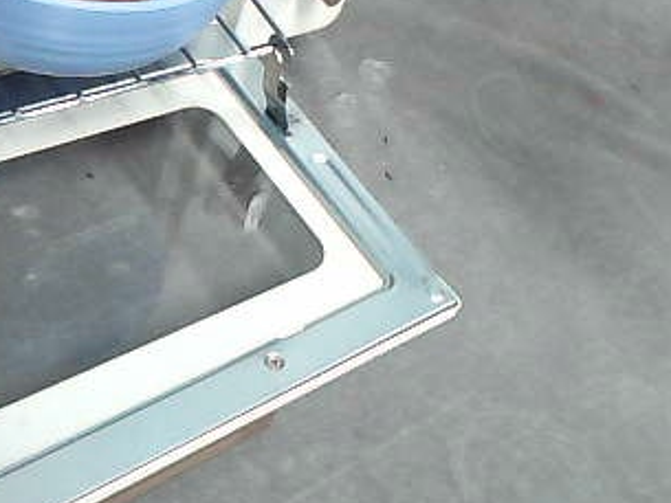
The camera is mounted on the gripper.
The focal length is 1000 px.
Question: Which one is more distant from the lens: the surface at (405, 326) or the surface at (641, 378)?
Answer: The surface at (641, 378), by depth.

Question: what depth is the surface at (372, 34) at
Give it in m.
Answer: About 0.543 m.

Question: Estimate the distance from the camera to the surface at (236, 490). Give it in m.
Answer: I'd say 0.356 m.

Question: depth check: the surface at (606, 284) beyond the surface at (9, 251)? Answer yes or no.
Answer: yes

